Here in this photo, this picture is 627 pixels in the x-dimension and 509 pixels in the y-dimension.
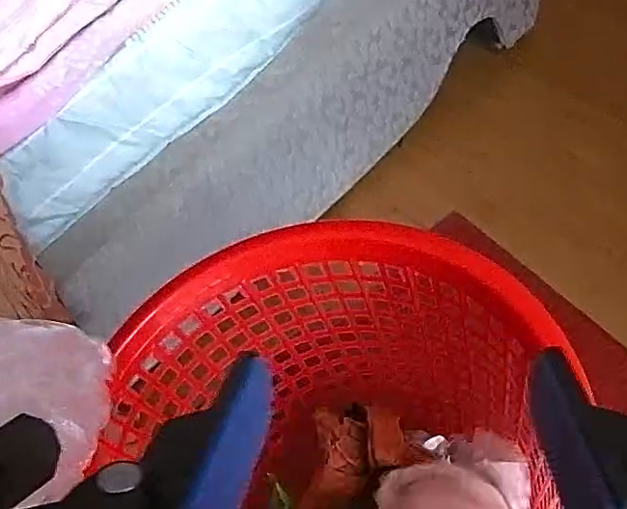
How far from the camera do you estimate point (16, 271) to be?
38.8 centimetres

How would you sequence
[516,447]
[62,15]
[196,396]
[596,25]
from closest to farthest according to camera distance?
[516,447] → [196,396] → [62,15] → [596,25]

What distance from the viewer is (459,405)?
0.889 ft

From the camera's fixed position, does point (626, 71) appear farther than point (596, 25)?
No

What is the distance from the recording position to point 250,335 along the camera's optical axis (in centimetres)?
27.8

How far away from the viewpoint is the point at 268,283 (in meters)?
0.261

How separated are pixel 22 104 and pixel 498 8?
2.715 feet

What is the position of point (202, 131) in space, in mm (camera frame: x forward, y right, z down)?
(842, -164, -175)

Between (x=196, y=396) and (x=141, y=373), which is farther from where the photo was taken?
(x=196, y=396)

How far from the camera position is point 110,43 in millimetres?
747

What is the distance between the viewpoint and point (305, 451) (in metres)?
0.319

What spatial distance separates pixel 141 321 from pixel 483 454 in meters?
0.161

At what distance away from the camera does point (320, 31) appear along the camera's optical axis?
34.24 inches

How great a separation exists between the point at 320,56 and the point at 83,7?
14.08 inches

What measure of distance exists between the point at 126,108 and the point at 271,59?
23.4cm

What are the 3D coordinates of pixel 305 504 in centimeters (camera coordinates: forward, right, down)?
(29.3, -0.7, 13.1)

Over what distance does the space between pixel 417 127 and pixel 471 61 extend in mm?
209

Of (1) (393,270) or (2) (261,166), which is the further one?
(2) (261,166)

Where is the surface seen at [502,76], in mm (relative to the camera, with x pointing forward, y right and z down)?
(1070, 359, -344)

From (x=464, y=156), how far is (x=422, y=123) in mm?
120

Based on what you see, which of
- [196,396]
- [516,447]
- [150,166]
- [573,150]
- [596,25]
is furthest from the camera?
[596,25]

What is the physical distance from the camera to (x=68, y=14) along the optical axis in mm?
709

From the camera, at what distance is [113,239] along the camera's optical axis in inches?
30.92
